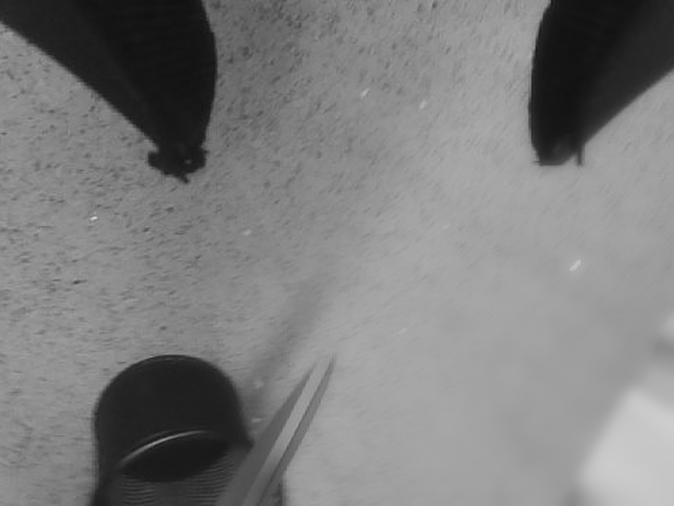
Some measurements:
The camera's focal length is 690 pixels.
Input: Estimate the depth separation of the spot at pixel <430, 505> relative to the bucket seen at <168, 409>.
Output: Roughly 154 millimeters.
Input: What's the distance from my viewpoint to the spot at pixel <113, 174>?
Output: Roughly 362 millimeters.
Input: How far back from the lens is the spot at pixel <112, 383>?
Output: Roughly 384 millimeters.
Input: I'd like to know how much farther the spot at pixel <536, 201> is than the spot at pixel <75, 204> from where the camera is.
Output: Roughly 80 millimeters.
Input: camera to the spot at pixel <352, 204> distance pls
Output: Roughly 404 millimeters.
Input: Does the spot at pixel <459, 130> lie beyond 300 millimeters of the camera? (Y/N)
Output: Y.
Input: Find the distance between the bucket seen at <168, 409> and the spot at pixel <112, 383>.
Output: Roughly 68 millimeters.
